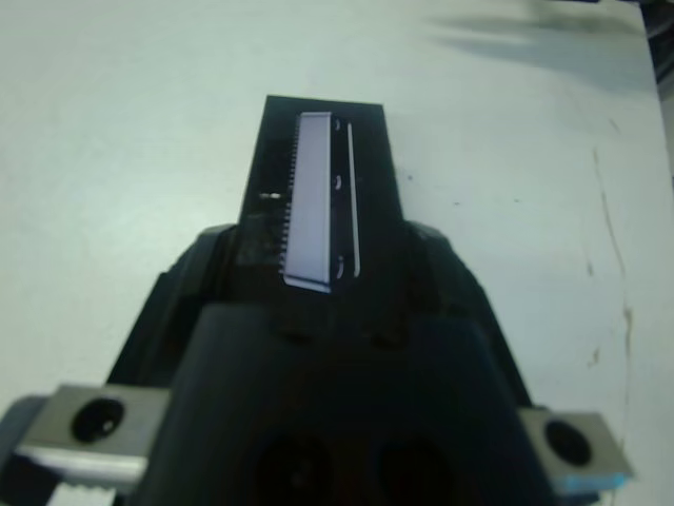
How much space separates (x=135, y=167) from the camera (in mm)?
181

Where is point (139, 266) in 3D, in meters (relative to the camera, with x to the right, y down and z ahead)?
(-0.099, 0.007, 0.171)

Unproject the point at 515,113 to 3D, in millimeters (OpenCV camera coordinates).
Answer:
(124, -89, 194)

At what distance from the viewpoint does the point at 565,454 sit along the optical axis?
2.00 inches

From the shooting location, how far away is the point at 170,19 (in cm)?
19.8

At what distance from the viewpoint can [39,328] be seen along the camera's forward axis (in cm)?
16.4

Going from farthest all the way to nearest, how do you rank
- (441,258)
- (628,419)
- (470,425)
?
1. (628,419)
2. (441,258)
3. (470,425)

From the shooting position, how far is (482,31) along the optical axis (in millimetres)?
204

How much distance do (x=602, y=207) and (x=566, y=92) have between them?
0.078 metres

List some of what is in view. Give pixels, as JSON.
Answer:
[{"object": "shiny grey window strip", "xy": [316, 189]}]

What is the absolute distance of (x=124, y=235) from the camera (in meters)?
0.174

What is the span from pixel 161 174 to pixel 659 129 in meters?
0.321

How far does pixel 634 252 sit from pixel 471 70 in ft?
0.490

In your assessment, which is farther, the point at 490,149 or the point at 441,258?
the point at 490,149

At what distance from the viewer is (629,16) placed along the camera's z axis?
212 millimetres

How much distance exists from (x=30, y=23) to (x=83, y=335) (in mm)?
209

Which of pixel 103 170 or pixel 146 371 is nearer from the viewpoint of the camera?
pixel 146 371

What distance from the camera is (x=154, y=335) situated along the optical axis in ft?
0.221
